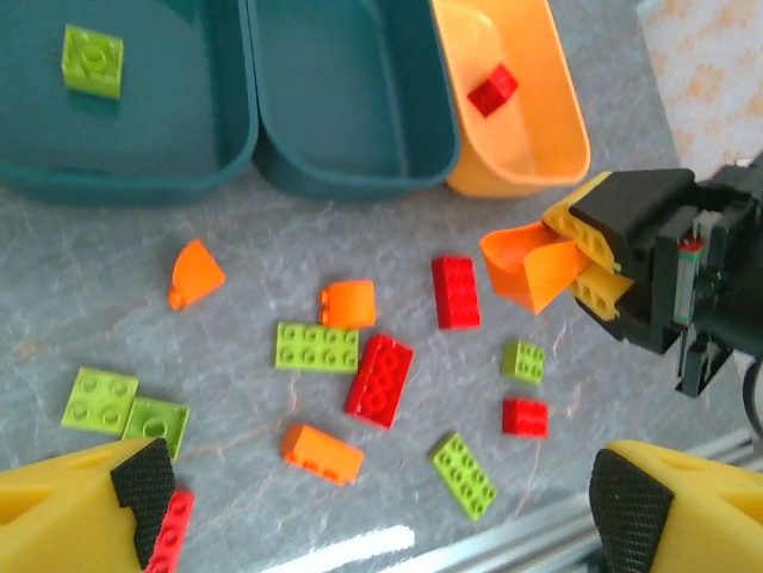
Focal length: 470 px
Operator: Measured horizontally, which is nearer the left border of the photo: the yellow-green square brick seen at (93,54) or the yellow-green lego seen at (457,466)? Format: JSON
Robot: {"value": "the yellow-green square brick"}
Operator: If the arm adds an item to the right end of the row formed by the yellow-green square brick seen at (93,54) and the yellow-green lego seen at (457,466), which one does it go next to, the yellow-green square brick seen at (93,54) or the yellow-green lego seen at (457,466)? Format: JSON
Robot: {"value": "the yellow-green lego"}
